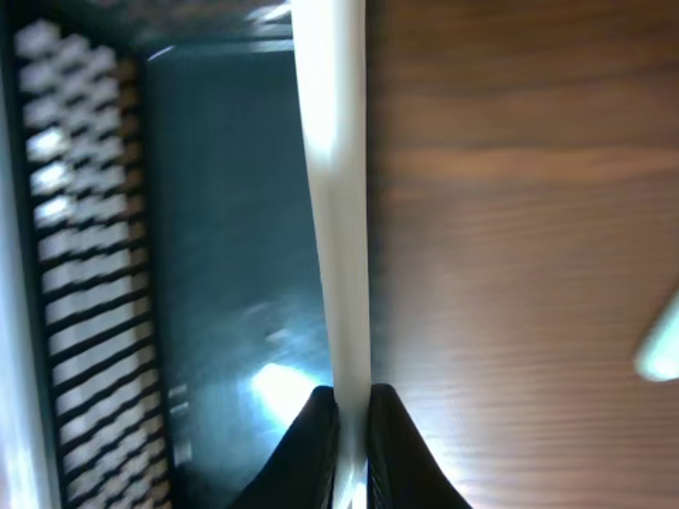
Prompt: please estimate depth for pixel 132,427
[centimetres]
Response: 21.5 cm

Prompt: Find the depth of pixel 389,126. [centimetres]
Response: 22.3 cm

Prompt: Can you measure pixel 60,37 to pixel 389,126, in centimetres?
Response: 14.2 cm

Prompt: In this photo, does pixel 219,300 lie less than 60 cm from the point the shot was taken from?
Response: yep

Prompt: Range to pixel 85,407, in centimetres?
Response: 18.9 cm

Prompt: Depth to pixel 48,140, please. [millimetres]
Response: 174 mm

